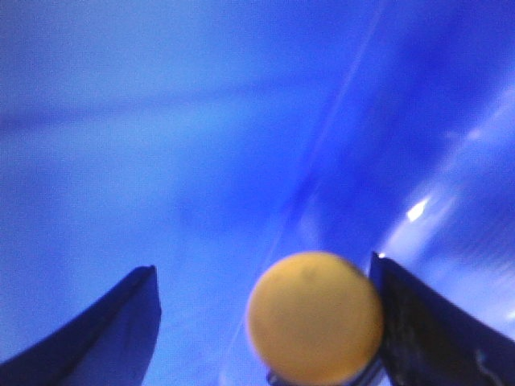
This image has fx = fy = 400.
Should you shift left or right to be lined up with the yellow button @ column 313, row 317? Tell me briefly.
Measured against the claw, the yellow button @ column 313, row 317 lies right.

